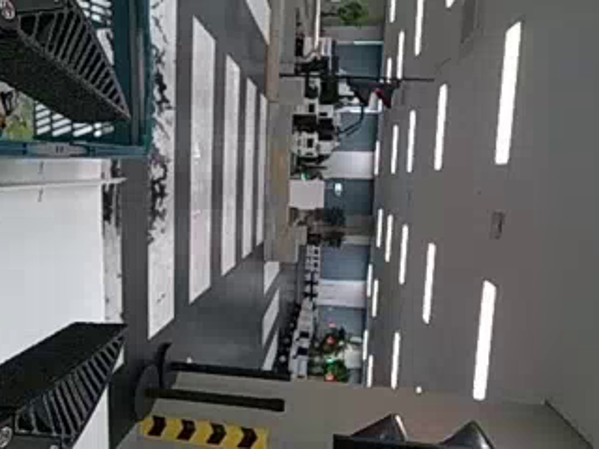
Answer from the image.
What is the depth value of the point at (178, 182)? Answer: 2.88 m
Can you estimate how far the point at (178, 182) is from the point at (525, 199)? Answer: 2.80 m
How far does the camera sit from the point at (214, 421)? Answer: 2.55 m
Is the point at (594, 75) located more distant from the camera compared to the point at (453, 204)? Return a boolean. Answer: false
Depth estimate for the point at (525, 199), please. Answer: 3.48 m
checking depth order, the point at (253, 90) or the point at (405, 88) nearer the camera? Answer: the point at (253, 90)
